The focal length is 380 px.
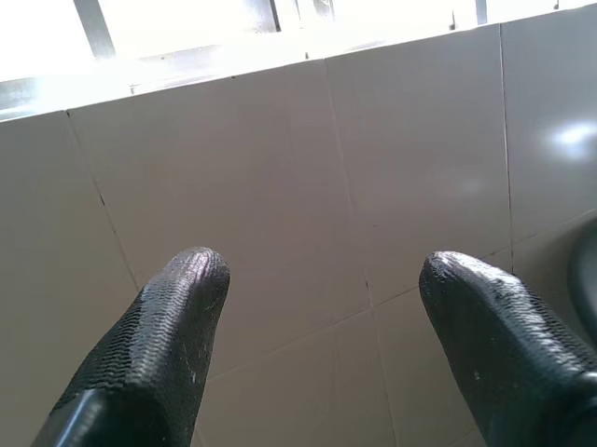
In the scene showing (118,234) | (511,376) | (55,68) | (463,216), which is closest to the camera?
(511,376)

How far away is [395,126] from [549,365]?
0.299 meters

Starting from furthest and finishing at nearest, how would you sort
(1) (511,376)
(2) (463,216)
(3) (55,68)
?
(2) (463,216) → (3) (55,68) → (1) (511,376)

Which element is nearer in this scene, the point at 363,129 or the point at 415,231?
the point at 363,129

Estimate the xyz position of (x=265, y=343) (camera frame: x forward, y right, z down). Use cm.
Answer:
(33.9, -3.3, 10.8)

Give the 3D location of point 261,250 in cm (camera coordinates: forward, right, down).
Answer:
(31.6, -3.4, 2.3)

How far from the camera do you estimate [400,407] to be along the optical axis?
0.420 metres

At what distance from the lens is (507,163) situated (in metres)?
0.398

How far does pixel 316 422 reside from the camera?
0.381 metres

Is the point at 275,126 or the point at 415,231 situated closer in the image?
the point at 275,126

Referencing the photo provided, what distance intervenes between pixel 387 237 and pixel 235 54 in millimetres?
222

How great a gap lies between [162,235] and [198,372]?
22.6 cm

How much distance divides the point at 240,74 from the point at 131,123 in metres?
0.084

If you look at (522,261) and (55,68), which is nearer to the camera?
(55,68)

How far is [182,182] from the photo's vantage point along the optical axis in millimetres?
281

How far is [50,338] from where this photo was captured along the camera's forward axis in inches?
10.82

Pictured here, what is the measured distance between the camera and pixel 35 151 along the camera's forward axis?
245 millimetres

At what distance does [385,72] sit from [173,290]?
29.8 cm

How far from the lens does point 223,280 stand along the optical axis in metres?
0.099

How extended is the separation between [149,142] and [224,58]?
0.128 metres

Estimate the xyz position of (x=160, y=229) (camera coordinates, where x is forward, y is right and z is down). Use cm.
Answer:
(28.3, -10.6, 0.5)

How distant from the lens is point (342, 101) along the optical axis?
1.019ft

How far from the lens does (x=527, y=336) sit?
0.208 ft
